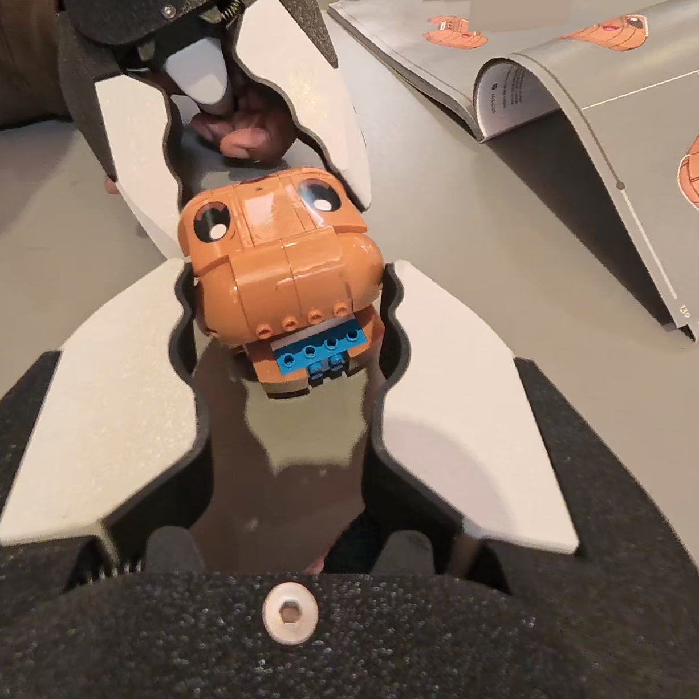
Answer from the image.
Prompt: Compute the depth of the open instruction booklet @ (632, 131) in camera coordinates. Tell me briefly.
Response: Seen from the camera, the open instruction booklet @ (632, 131) lies at a depth of 19.0 cm.

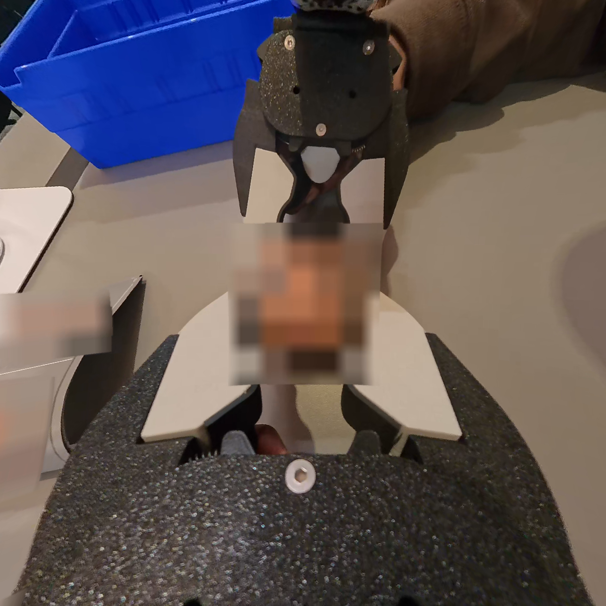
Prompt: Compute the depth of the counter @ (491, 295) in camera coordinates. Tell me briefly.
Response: Seen from the camera, the counter @ (491, 295) lies at a depth of 18.1 cm.

